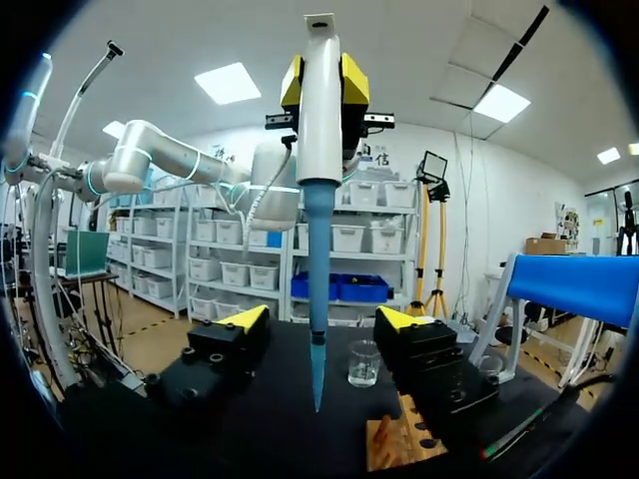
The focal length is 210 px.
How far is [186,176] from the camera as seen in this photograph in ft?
1.654

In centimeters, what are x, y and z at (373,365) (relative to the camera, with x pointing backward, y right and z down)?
(-32.2, 9.1, 24.1)

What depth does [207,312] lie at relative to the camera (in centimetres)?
190.3

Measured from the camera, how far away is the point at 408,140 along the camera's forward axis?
2340mm

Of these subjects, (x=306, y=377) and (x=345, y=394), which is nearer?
(x=345, y=394)

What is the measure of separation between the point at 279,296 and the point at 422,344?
6.322ft

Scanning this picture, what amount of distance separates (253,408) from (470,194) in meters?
2.941

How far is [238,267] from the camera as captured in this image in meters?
1.952

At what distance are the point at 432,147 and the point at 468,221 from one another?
1.052m

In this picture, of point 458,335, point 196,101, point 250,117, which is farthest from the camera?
point 250,117

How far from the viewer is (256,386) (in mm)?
302

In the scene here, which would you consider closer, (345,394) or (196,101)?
(345,394)

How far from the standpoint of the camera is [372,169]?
7.745 ft

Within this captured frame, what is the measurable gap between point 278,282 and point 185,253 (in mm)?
1384

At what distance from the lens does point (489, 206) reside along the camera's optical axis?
2180 mm

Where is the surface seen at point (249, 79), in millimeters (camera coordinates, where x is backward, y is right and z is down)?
(-1626, -762, -1575)

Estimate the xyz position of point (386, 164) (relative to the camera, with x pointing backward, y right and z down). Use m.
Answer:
(-2.349, 0.754, -0.831)

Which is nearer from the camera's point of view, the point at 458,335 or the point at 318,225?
the point at 318,225

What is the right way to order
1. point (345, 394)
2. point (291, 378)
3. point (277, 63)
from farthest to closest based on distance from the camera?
point (277, 63) > point (291, 378) > point (345, 394)

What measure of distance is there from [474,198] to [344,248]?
191.8cm

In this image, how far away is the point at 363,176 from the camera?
2.366m

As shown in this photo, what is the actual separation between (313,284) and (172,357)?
192.3 cm

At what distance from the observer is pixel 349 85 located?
0.111 metres
